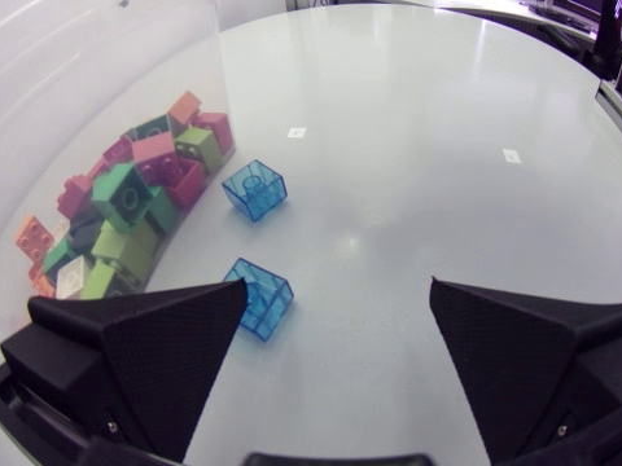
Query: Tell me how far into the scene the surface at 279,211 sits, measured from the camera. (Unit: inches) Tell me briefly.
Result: Seen from the camera, the surface at 279,211 lies at a depth of 7.9 in.
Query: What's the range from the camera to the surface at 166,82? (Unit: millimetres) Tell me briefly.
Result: Along the camera's viewing axis, the surface at 166,82 is 148 mm out.
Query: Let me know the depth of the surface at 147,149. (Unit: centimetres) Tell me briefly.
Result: Looking through the camera, the surface at 147,149 is about 15.3 cm away.
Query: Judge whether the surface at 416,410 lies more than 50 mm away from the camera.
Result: yes
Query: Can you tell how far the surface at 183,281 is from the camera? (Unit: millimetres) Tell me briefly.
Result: The estimated depth of the surface at 183,281 from the camera is 178 mm.
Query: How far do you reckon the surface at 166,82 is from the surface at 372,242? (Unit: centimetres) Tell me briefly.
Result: The surface at 166,82 and the surface at 372,242 are 16.3 cm apart.
